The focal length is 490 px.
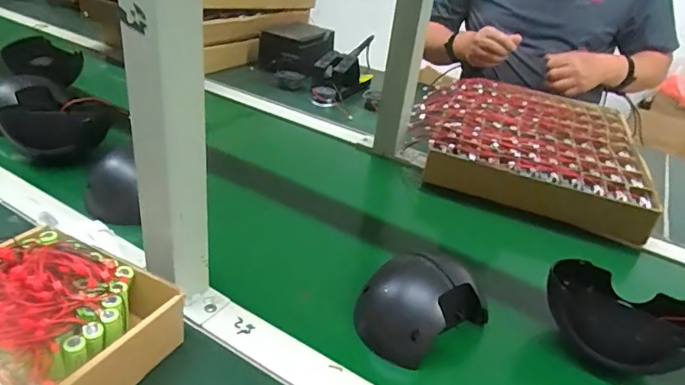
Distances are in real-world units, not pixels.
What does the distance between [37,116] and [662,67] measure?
1.276 metres

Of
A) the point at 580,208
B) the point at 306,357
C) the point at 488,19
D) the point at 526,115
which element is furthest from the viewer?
the point at 488,19

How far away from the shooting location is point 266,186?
683 millimetres

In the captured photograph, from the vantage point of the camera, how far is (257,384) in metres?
0.392

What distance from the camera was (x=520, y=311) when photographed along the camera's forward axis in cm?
51.3

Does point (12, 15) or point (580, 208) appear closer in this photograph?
point (580, 208)

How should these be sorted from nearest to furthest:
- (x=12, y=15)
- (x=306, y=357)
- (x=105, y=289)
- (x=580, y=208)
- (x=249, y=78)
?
(x=105, y=289) → (x=306, y=357) → (x=580, y=208) → (x=249, y=78) → (x=12, y=15)

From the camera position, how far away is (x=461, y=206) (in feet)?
2.429

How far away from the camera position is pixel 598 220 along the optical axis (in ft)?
2.159

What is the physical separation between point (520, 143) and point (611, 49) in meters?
0.607

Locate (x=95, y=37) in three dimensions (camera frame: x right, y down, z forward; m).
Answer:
(-0.605, -0.380, 1.202)

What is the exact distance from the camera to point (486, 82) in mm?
998

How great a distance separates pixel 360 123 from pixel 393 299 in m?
0.551

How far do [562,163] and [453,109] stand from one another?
0.217m

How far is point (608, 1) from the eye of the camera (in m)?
1.097

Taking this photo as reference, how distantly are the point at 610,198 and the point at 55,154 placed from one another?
0.728m

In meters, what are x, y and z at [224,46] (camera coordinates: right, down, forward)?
(-0.260, -0.323, 1.081)

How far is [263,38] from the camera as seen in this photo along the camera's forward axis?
1.108 meters

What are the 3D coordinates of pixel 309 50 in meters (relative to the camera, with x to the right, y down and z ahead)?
(-0.073, -0.314, 1.081)

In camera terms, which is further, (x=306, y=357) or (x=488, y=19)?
(x=488, y=19)

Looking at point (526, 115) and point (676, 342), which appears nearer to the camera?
point (676, 342)

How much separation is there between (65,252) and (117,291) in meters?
0.053

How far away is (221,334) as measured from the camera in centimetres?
43.2
